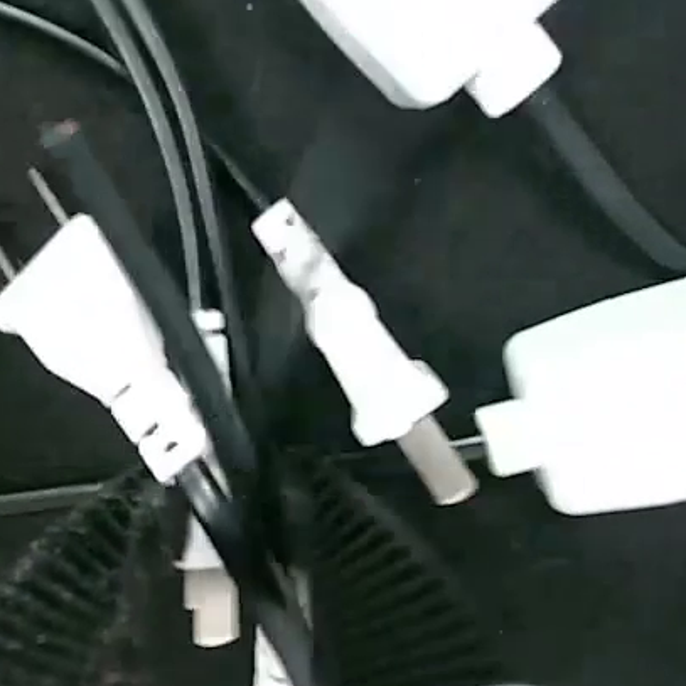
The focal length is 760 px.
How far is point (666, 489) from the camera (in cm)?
11.8
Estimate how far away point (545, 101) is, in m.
0.121
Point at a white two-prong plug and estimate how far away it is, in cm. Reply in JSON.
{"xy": [83, 329], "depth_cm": 11.1}
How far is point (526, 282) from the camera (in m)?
0.130
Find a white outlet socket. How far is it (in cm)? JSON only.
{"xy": [664, 390], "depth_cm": 11.3}
